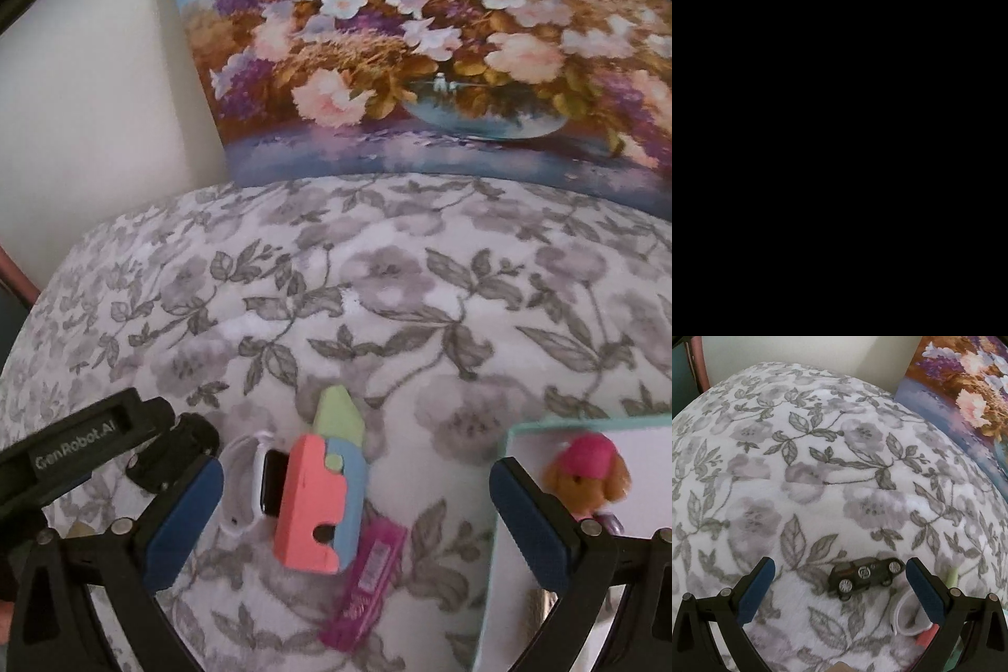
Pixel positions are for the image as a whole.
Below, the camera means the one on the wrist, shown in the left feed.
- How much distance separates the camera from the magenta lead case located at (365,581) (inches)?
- Its depth is about 5 inches.
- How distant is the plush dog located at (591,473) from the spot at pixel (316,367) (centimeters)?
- About 17 centimeters, straight-line.
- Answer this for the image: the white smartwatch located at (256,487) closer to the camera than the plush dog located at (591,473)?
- No.
